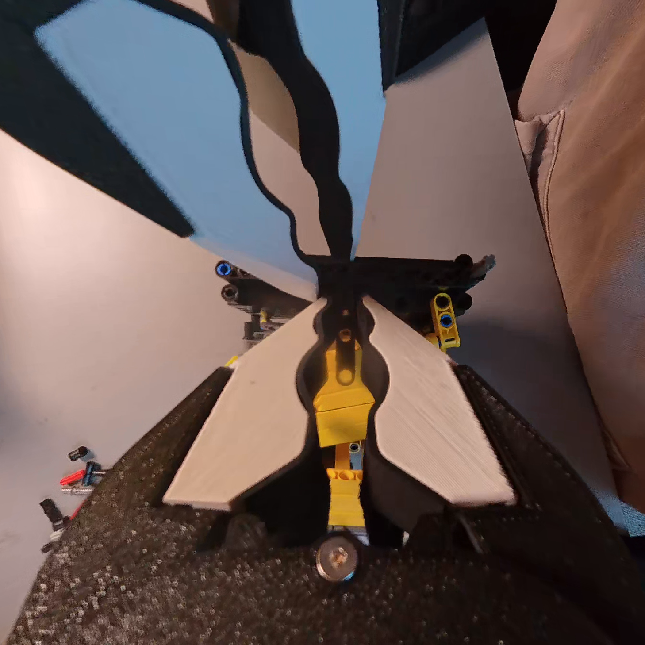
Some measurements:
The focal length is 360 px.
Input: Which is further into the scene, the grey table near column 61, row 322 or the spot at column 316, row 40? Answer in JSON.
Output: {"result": "grey table near column 61, row 322"}
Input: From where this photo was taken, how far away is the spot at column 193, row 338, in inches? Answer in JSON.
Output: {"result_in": 10.0}
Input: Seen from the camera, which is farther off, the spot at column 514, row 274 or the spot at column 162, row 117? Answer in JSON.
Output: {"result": "spot at column 514, row 274"}
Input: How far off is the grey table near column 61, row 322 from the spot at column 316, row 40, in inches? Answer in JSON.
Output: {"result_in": 10.0}
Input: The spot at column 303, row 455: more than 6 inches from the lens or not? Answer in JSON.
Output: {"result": false}
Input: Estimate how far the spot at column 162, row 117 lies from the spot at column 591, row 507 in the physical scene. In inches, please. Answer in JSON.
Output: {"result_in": 4.1}
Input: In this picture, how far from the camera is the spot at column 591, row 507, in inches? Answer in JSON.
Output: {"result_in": 2.3}
